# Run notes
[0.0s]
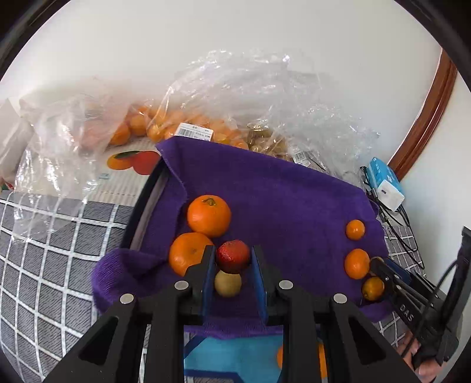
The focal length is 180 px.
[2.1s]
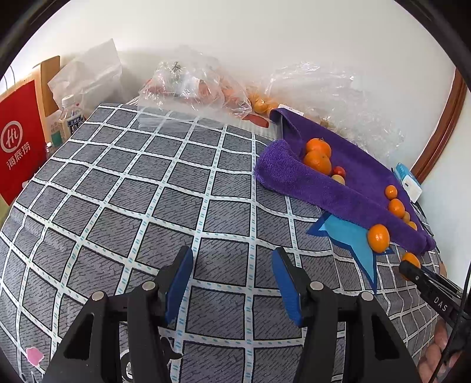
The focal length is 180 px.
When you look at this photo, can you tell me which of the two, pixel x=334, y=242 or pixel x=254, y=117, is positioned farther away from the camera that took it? pixel x=254, y=117
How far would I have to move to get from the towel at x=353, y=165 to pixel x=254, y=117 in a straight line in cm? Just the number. 22.9
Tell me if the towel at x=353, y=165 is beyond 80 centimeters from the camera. No
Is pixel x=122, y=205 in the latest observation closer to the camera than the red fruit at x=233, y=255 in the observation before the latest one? No
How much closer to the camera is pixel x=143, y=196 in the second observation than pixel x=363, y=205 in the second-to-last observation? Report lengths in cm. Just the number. 10.8
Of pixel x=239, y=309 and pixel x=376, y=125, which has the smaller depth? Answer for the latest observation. pixel x=239, y=309
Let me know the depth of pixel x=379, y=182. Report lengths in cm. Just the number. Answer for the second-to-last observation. 33.0
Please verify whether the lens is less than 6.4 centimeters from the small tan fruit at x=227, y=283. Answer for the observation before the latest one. No
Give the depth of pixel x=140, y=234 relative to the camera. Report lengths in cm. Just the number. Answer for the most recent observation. 11.8
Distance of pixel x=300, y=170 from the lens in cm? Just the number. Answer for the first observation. 24.7
